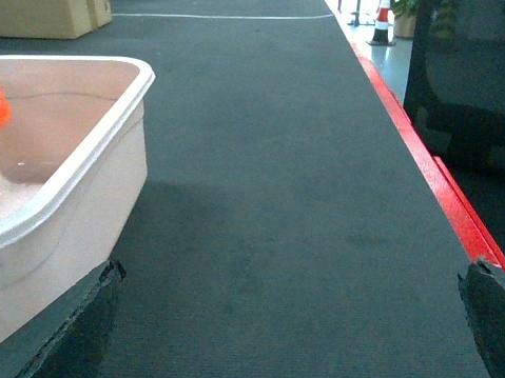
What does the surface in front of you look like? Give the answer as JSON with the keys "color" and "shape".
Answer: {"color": "dark grey", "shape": "flat"}
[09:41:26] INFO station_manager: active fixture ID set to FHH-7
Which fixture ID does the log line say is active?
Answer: The active fixture ID is FHH-7.
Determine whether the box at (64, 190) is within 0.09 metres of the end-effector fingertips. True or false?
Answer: false
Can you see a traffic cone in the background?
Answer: Yes, part of a traffic cone is visible in the background at the top right.
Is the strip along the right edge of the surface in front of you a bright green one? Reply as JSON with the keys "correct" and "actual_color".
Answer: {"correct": false, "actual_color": "red"}
